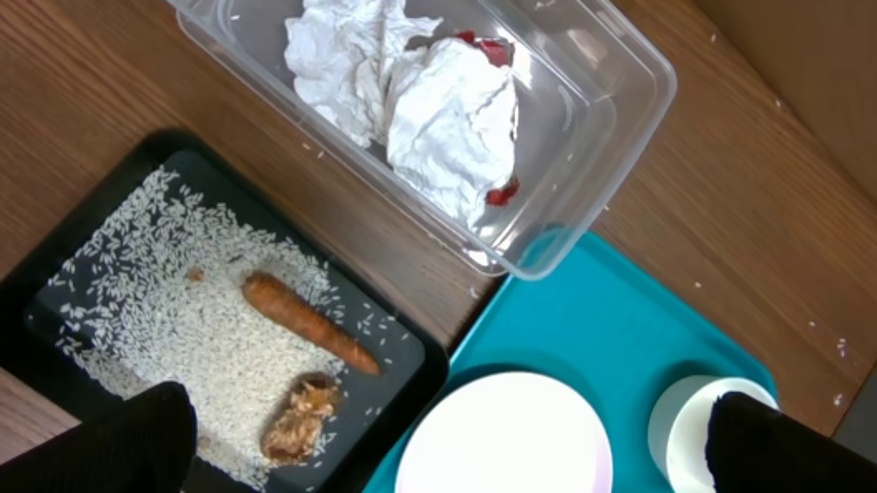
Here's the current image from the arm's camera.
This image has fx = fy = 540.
end effector lateral offset to the black tray seen at <17, 321> (mm) ... left by 298
the carrot stick seen at <273, 297> separation from fingertips (mm) ... 317
the black tray seen at <17, 321> observed depth (mm) ... 364
